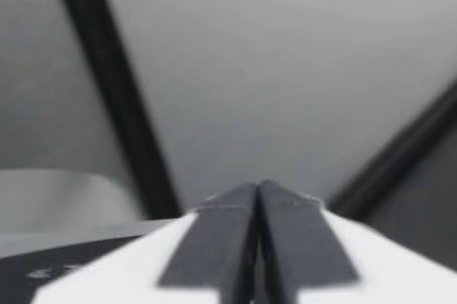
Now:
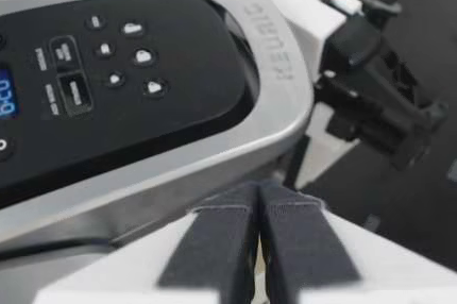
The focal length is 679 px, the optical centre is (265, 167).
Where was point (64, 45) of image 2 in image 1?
hidden
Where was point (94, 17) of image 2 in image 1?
hidden
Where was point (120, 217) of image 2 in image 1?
out of view
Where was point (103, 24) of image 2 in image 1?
hidden
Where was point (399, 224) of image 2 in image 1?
out of view
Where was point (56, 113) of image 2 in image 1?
out of view
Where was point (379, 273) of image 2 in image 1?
on the gripper
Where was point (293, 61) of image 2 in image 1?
out of view
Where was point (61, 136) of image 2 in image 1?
out of view
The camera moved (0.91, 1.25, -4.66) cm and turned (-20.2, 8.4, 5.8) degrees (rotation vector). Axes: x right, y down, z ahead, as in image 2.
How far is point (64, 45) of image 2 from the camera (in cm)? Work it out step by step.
Same point in image 1: hidden, so can't triangulate
Depth ≈ 27.2 cm
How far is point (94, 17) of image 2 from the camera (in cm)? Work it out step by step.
Same point in image 1: hidden, so can't triangulate
Depth ≈ 28.0 cm
